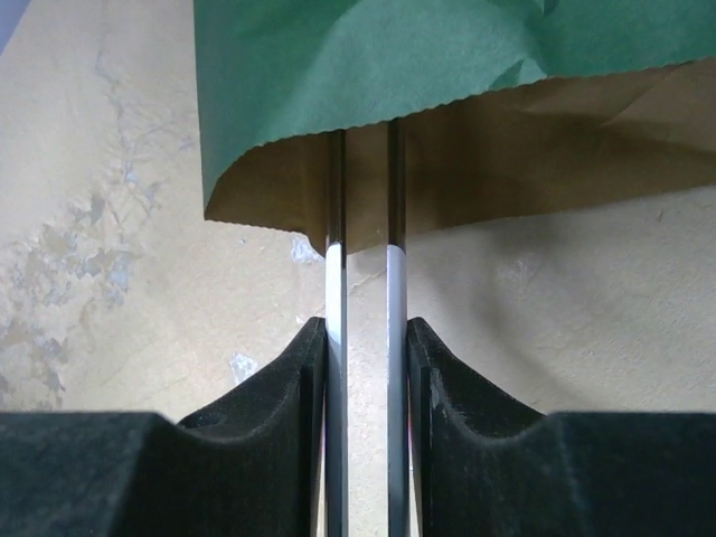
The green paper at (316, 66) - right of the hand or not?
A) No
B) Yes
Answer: A) No
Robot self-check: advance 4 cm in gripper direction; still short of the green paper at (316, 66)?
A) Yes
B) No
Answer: B) No
